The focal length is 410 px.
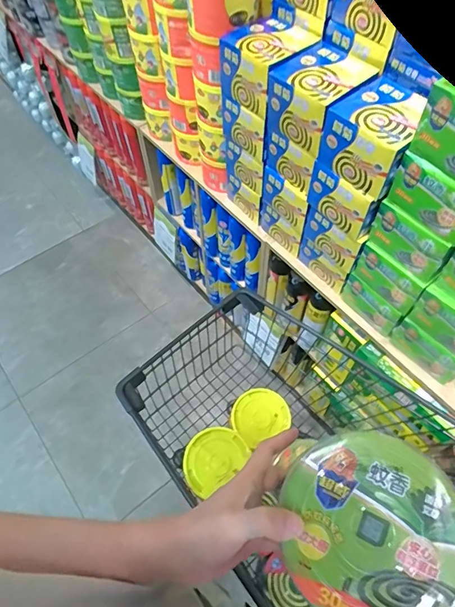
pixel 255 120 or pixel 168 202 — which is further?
pixel 168 202

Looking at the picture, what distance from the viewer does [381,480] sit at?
31.1 cm

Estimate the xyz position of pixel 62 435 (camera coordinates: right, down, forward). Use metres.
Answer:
(-0.655, 0.522, 1.625)

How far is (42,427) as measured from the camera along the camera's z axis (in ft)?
5.354

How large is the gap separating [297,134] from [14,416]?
1.560 m

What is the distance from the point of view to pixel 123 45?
114.2cm

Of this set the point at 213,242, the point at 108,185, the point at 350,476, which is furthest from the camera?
the point at 108,185

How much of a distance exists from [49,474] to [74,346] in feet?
1.763

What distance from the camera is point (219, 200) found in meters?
1.169

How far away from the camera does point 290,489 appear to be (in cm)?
31.6

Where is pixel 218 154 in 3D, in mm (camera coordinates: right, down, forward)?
(-22, -379, 1048)

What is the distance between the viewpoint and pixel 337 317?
101.2 cm

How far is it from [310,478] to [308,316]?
810 millimetres

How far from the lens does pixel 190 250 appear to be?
5.390 feet

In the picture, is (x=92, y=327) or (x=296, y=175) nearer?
(x=296, y=175)

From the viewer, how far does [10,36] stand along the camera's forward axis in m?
1.967

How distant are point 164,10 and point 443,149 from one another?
2.243 feet

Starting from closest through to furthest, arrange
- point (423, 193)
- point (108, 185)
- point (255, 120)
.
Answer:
1. point (423, 193)
2. point (255, 120)
3. point (108, 185)

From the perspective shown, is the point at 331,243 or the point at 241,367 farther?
the point at 241,367

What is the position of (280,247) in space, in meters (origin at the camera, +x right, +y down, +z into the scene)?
(0.136, -0.145, 1.062)

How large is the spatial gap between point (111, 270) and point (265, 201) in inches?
51.26

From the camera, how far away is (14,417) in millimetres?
1672

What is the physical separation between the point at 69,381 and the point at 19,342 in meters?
0.337
